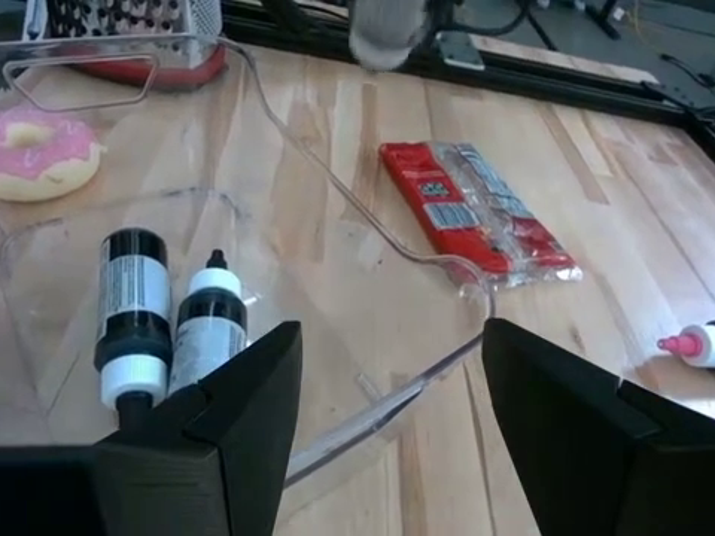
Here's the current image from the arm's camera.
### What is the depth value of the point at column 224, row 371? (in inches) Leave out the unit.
3.1

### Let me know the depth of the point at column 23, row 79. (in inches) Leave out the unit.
16.1

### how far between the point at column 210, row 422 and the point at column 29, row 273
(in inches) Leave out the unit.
10.8

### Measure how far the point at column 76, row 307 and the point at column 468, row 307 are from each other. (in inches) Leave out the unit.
9.4

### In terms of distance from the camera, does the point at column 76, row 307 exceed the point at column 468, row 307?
No.

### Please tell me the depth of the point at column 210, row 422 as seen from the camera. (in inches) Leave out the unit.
2.5

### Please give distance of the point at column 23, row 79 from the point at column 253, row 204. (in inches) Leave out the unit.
9.7

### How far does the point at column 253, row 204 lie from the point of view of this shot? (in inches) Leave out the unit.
14.0

